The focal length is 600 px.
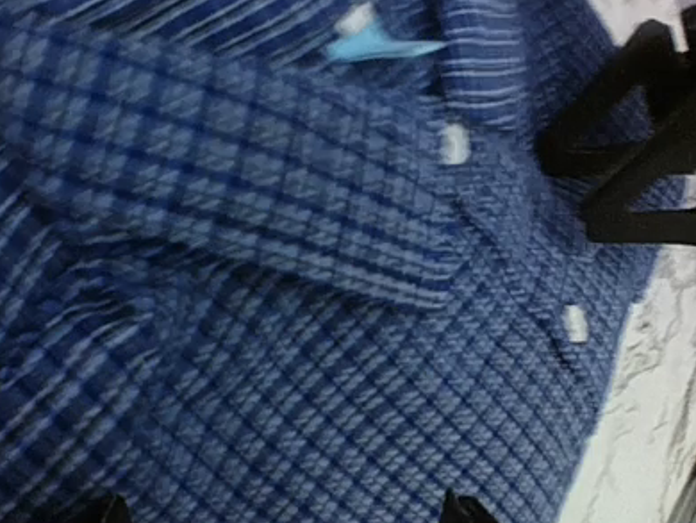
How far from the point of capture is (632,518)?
0.286 metres

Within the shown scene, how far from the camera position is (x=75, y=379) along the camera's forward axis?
10.6cm

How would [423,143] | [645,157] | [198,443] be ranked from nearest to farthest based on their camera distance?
[198,443] < [423,143] < [645,157]

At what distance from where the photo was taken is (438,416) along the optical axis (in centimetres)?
15.7

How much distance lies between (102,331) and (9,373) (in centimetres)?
2.1

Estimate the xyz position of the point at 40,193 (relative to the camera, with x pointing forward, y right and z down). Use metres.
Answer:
(0.109, -0.061, -0.013)

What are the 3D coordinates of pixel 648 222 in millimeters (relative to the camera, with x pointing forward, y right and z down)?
(183, 100, -11)

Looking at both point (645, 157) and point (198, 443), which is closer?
point (198, 443)

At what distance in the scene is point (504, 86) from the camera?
184mm

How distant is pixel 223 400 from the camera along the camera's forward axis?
0.133 meters

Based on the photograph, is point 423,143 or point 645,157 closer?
point 423,143

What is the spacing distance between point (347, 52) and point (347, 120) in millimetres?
26

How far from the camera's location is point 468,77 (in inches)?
6.81

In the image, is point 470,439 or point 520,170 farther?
point 520,170

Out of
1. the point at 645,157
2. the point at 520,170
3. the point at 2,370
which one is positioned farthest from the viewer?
the point at 520,170

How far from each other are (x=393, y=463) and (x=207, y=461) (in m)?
0.049

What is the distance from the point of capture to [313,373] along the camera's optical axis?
0.469 feet

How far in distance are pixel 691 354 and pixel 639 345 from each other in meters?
0.086

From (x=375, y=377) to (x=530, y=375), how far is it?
0.057 meters

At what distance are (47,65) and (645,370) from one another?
0.315 meters

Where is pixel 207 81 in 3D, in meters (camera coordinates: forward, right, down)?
(0.117, -0.028, -0.037)

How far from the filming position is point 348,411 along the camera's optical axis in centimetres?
14.6

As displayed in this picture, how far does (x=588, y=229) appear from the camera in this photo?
18.9 cm
